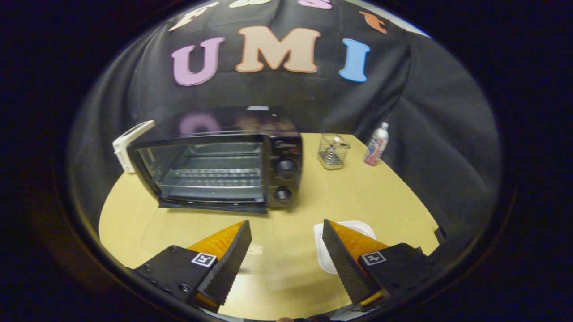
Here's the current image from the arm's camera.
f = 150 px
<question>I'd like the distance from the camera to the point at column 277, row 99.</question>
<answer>~60.5 centimeters</answer>
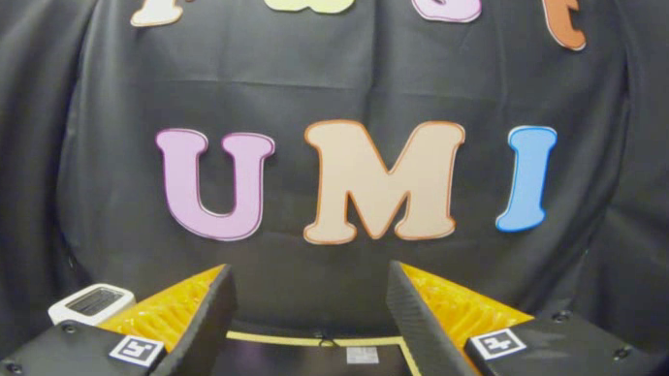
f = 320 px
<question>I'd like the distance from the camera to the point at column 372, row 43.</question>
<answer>~61.8 centimeters</answer>
